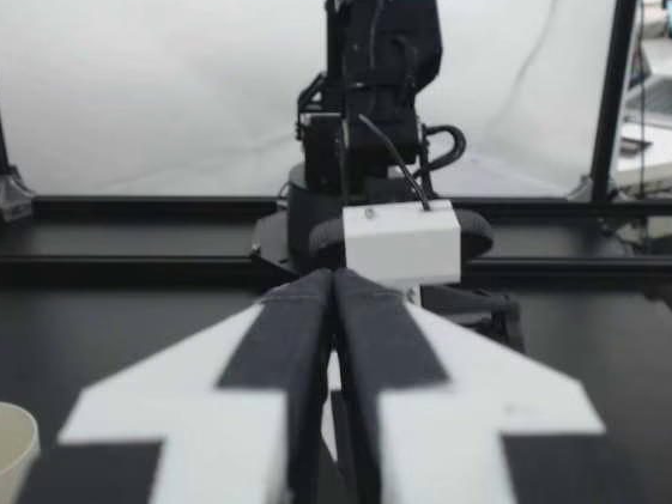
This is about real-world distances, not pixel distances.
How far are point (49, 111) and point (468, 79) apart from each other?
0.486m

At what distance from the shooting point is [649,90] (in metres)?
1.346

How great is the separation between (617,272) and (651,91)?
71.0 centimetres

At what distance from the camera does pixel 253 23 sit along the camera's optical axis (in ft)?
2.808

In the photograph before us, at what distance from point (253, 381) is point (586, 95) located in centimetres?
90.7

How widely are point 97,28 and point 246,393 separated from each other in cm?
85.4

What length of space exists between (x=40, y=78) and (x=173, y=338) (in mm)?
388

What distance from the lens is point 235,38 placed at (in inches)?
33.94

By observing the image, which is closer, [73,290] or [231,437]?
[231,437]

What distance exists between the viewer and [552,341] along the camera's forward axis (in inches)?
25.71

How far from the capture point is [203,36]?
2.813 feet

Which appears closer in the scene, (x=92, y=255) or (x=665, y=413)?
(x=665, y=413)

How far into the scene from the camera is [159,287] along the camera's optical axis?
731mm

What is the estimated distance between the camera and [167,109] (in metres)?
0.890

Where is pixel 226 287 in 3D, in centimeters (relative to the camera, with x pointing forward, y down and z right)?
(72.9, 3.4, -10.4)

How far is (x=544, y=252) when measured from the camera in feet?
2.657

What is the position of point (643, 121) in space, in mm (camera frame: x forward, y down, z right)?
(1168, -201, 472)

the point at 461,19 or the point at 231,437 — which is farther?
the point at 461,19

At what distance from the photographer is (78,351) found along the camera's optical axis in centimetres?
63.8

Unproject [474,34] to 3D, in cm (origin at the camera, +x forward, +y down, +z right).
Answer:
(87.4, -25.0, 15.9)

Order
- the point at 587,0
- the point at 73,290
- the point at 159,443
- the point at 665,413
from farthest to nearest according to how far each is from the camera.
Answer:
the point at 587,0, the point at 73,290, the point at 665,413, the point at 159,443

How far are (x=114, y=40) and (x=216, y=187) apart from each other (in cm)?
20.5

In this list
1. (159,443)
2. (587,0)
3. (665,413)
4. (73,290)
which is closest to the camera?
(159,443)
